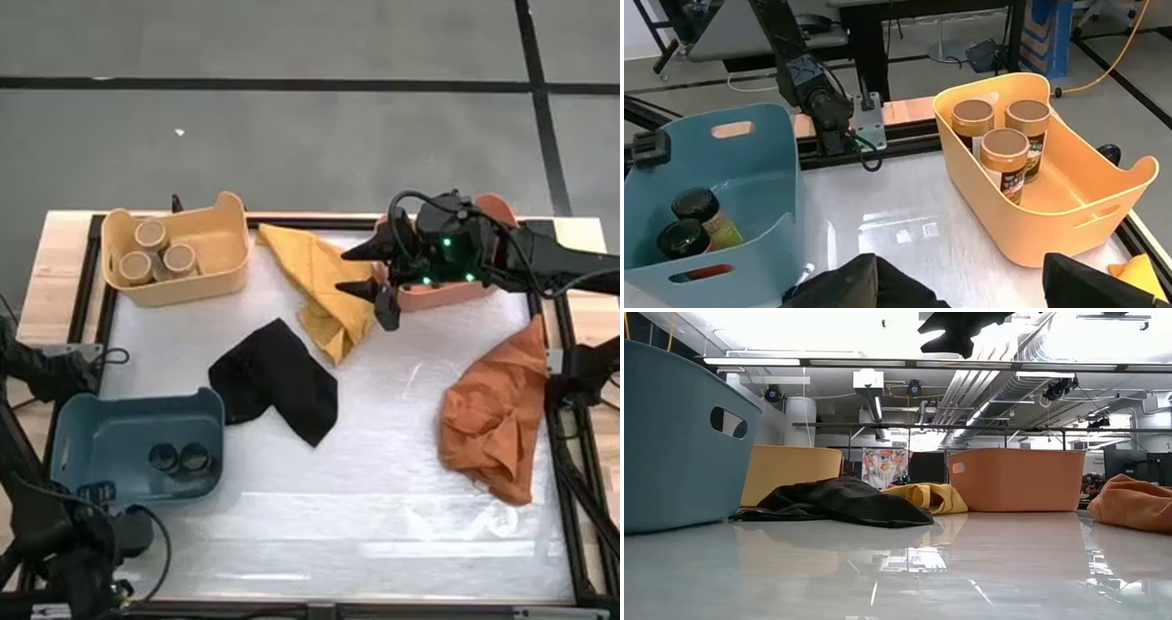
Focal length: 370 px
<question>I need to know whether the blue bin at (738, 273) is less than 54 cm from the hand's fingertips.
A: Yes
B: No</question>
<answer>A: Yes</answer>
